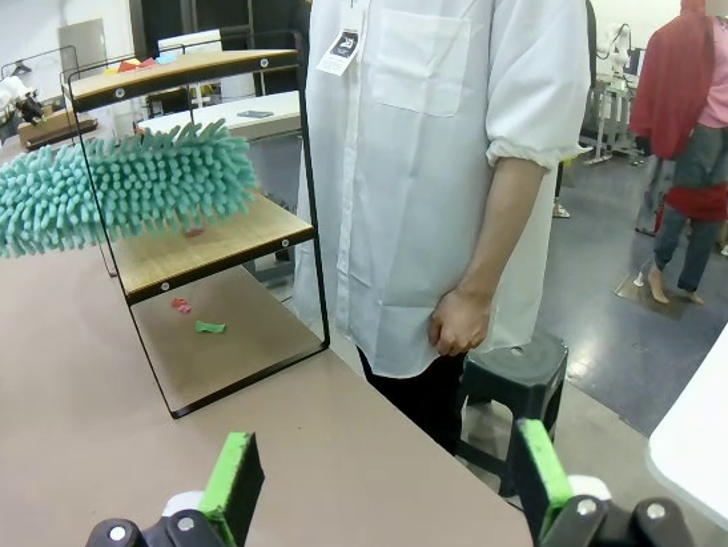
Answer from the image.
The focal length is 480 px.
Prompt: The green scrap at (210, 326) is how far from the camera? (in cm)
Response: approximately 62.9 cm

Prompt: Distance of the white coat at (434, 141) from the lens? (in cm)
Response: approximately 60.9 cm

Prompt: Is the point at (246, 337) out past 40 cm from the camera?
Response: yes

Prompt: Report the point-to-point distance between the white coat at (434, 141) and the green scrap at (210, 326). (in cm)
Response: approximately 38.8 cm

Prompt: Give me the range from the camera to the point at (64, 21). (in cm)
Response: approximately 476.2 cm

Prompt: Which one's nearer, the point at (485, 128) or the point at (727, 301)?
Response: the point at (485, 128)

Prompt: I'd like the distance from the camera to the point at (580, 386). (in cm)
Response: approximately 157.5 cm

